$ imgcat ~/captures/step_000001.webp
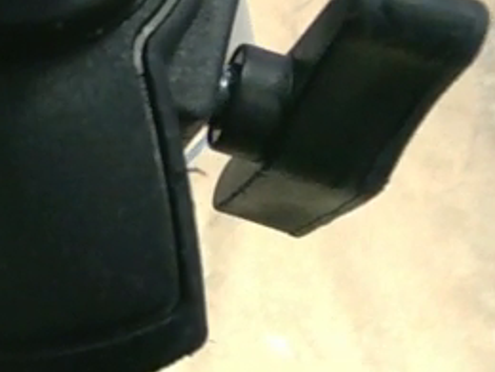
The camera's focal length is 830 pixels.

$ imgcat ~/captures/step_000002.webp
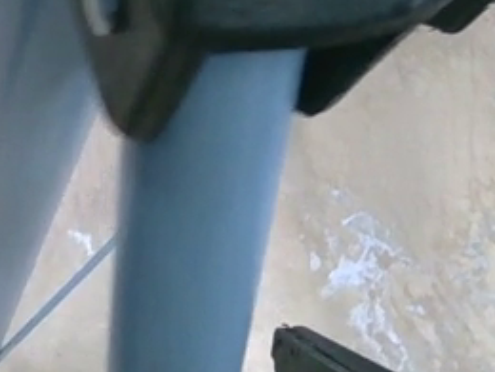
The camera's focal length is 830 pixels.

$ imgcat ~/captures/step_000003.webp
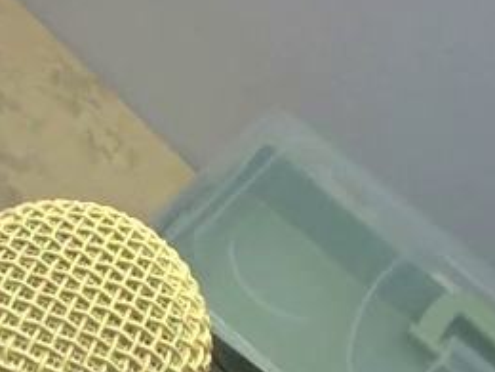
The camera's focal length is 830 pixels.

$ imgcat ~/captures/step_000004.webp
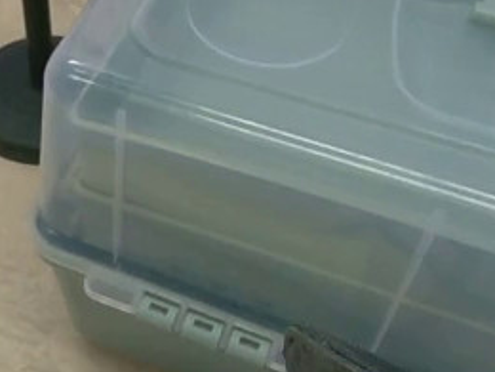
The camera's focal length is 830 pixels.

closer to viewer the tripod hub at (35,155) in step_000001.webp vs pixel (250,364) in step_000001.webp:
The tripod hub at (35,155) in step_000001.webp
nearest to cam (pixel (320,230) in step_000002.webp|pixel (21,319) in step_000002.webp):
Pixel (21,319) in step_000002.webp
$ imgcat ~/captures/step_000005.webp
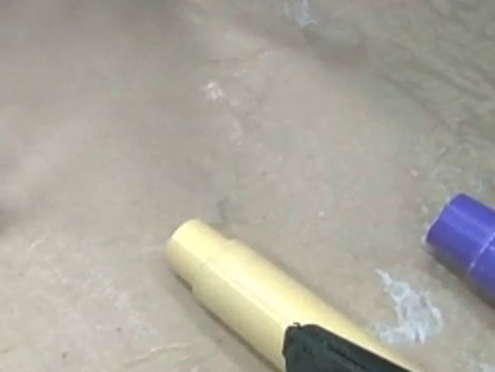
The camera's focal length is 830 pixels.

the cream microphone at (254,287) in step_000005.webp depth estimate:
0.342 m
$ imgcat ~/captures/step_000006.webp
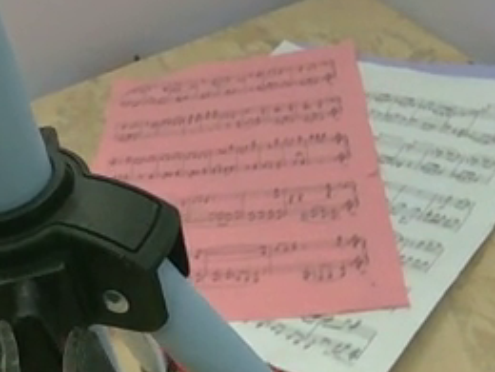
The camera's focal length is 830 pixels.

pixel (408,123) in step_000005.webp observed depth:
0.401 m
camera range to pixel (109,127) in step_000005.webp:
0.413 m
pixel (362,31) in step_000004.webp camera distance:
0.322 m
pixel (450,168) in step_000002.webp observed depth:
0.406 m
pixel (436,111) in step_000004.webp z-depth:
0.301 m
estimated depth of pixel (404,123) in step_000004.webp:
0.294 m
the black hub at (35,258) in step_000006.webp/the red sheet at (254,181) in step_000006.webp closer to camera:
The black hub
